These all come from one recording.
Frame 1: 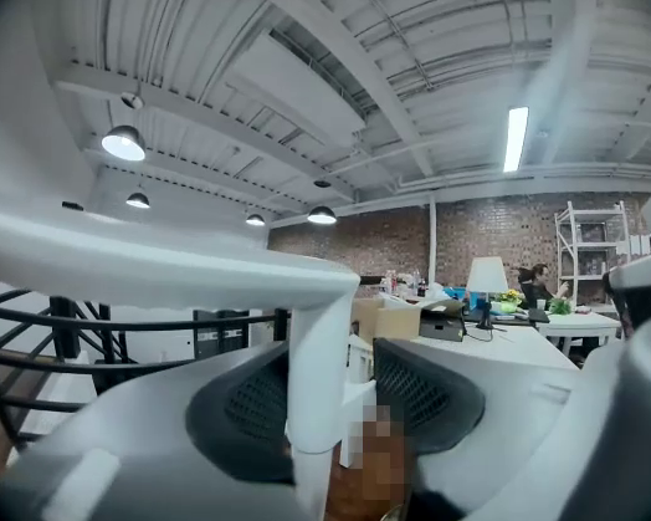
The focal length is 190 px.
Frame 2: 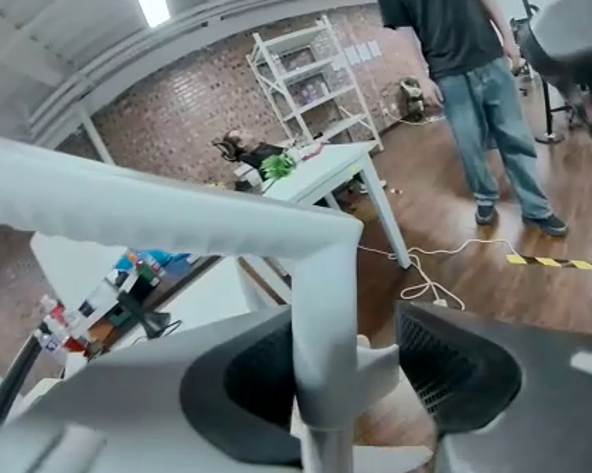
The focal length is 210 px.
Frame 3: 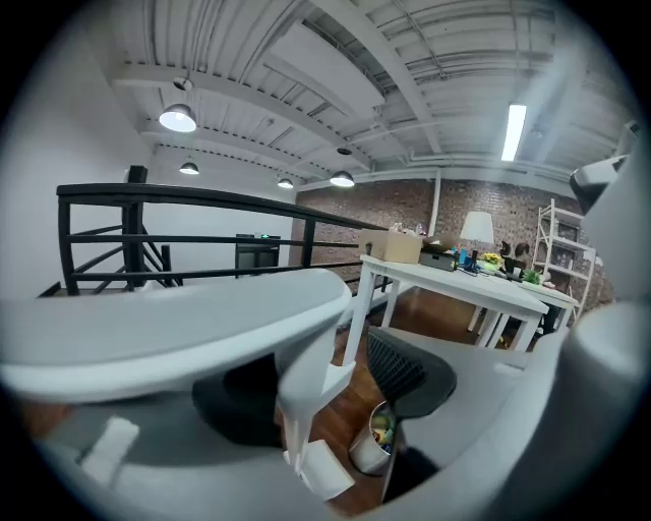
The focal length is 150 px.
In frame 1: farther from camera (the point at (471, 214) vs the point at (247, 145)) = point at (471, 214)
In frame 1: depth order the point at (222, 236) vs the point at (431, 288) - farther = point at (222, 236)
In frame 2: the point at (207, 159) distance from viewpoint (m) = 2.67
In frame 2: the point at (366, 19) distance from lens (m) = 2.49
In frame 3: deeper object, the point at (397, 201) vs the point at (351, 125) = point at (397, 201)
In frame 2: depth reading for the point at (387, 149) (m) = 2.70
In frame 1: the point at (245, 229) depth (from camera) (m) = 5.38
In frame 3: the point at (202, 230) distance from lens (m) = 4.28
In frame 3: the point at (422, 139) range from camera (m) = 2.35
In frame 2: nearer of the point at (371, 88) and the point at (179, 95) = point at (179, 95)
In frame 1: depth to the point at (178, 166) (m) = 3.06
